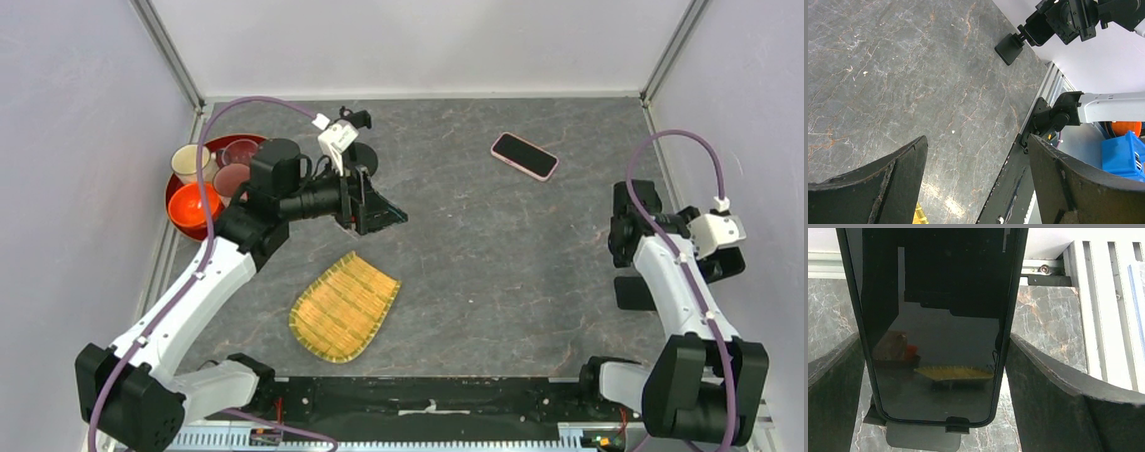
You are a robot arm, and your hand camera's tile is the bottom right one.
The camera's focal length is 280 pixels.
Want to know: the all-black phone located at (934, 259) or the folding stand located at (920, 438), nearer the gripper tips? the all-black phone
